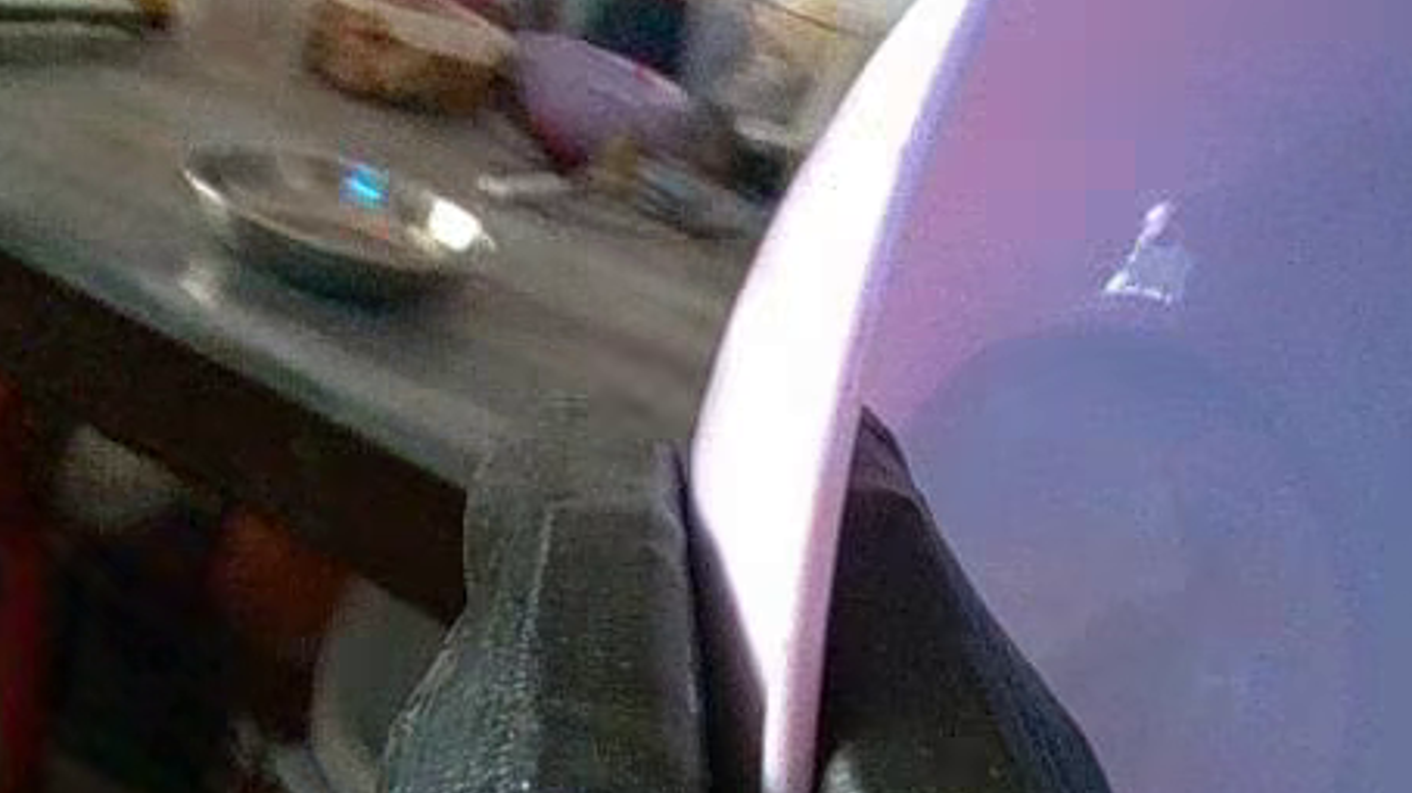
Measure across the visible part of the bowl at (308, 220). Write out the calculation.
Physical span ~ 12.2 cm
Endpoints: (197, 198), (480, 254)
Span in the image = sqrt((480 - 197)**2 + (254 - 198)**2) = 288 px
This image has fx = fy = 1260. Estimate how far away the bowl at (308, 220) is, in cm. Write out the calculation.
Depth = focal length * physical span / span in the image = 1260 * 12.2 / 288 = 53.4 cm
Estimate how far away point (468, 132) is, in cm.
88.0
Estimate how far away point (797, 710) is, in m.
0.061
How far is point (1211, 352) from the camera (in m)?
0.136
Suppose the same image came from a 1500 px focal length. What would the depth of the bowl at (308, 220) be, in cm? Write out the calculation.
Depth = focal length * physical span / span in the image = 1500 * 12.2 / 288 = 63.5 cm
